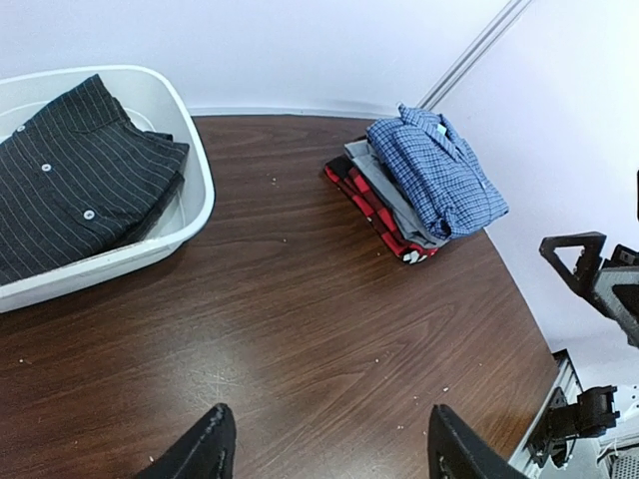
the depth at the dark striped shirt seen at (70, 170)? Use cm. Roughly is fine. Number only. 29
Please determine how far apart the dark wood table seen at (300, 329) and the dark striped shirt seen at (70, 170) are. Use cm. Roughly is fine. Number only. 32
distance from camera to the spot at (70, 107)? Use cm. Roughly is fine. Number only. 30
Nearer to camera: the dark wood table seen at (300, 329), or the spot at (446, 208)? dark wood table seen at (300, 329)
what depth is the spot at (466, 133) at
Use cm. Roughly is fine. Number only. 75
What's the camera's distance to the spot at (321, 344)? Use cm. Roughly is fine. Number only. 38
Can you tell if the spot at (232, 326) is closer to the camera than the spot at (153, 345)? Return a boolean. false
